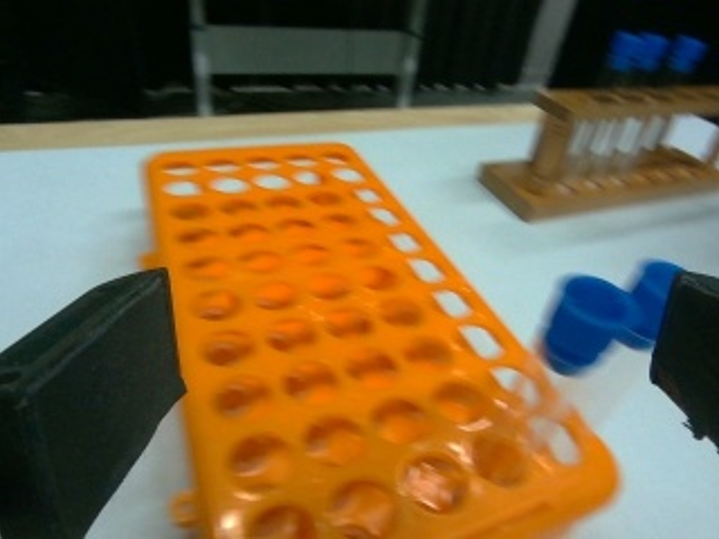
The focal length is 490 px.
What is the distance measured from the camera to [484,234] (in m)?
0.339

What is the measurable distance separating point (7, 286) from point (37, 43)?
1784 millimetres

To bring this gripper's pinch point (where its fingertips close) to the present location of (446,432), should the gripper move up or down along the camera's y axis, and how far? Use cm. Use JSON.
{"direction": "down", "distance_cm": 4.4}

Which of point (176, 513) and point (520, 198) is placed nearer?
point (176, 513)

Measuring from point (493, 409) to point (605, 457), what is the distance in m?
0.037

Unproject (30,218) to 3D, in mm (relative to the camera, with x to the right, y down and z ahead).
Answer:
(-196, -30, 292)

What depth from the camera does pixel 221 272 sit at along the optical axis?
20.2 cm

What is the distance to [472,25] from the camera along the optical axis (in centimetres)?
236.2

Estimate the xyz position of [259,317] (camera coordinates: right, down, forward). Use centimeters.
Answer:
(-3.7, 1.8, 18.3)

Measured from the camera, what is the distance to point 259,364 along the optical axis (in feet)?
0.543

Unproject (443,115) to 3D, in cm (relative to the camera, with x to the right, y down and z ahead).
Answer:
(9.9, -17.9, 56.7)

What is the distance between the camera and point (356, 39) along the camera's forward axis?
1.741 meters

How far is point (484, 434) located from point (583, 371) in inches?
1.96

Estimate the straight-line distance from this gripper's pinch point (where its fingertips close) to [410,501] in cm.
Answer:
6.1

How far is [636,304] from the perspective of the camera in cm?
9.9

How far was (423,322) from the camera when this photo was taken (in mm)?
192

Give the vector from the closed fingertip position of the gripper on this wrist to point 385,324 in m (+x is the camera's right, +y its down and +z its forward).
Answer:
(-0.002, 0.013, 0.074)

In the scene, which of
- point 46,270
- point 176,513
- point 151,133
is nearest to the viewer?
point 176,513

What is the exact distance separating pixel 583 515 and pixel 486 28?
8.720 feet

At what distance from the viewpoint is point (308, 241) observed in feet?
0.738

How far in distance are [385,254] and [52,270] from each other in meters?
0.179

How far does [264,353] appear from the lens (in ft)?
0.555

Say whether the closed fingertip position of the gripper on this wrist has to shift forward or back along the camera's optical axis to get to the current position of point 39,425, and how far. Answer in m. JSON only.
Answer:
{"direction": "back", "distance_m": 0.056}

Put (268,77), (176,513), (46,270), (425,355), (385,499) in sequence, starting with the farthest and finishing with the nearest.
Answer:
(268,77), (46,270), (425,355), (176,513), (385,499)

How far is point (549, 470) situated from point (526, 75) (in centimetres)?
293.4

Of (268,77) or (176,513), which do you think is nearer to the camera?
(176,513)
